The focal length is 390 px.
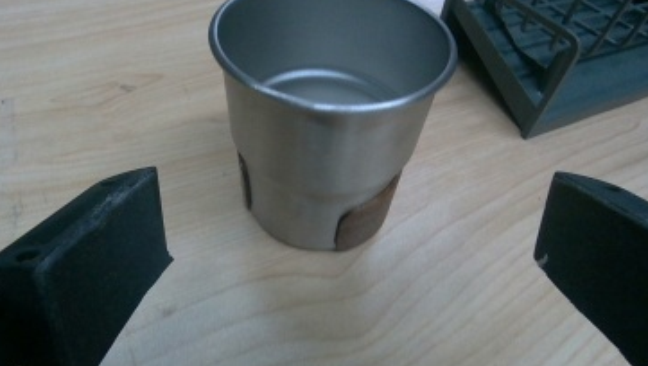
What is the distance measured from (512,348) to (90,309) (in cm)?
14.7

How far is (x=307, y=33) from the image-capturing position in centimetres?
15.9

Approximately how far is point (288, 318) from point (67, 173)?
5.02 inches

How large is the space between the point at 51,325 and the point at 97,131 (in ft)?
0.567

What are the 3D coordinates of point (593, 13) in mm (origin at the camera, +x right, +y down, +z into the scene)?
(171, -108, 247)

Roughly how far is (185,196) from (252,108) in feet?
0.284

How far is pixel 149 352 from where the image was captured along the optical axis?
137 millimetres

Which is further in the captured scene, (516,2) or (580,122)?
(580,122)

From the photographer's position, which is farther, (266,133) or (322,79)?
(322,79)

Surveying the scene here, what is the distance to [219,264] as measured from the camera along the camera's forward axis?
0.527 ft

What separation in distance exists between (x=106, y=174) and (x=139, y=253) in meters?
0.130

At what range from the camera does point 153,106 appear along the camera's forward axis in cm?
21.7

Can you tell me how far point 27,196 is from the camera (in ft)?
0.567

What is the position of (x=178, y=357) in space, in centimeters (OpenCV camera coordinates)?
(-5.1, 6.2, 13.7)

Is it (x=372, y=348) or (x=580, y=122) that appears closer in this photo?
(x=372, y=348)

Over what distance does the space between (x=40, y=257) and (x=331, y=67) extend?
14.0cm

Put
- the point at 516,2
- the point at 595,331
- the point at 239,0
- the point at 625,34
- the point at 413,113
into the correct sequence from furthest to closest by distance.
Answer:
the point at 625,34, the point at 516,2, the point at 595,331, the point at 239,0, the point at 413,113

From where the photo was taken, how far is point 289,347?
0.143m

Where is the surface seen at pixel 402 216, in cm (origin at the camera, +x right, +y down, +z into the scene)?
(3.7, 1.5, 18.4)

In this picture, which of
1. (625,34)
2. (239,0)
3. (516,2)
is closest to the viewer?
(239,0)

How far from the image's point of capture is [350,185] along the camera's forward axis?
13.1 cm

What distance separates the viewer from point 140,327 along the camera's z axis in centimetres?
14.2

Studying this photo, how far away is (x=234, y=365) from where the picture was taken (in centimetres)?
13.8
